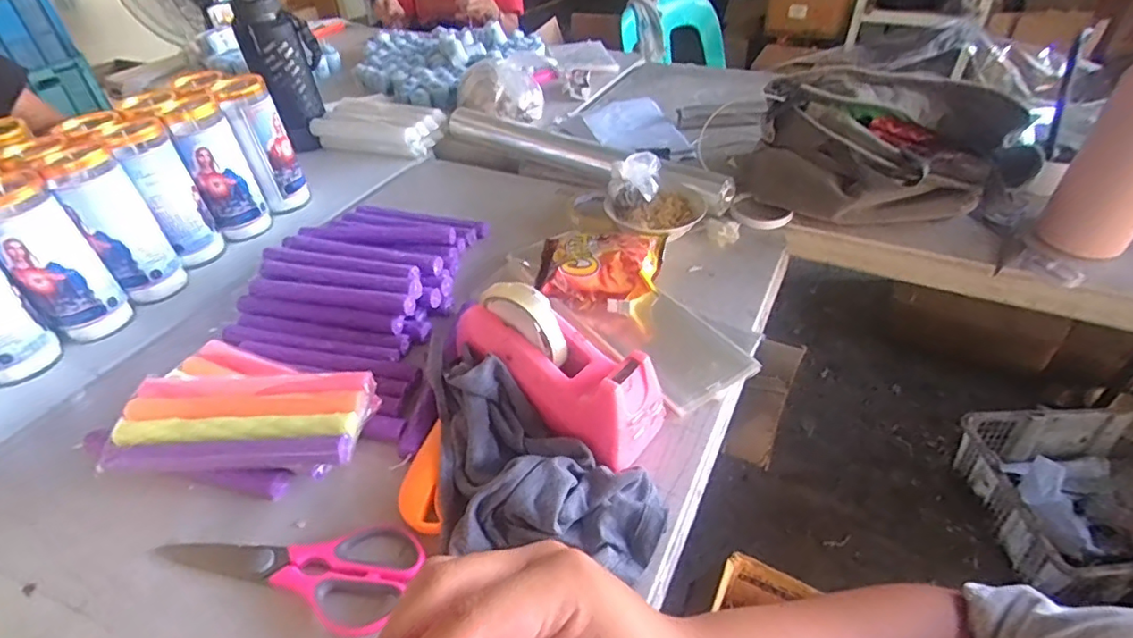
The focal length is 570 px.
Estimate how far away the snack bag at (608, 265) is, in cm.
65.5
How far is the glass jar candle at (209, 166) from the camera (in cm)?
77.9
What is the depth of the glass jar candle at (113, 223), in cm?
67.3
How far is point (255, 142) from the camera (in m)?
0.789
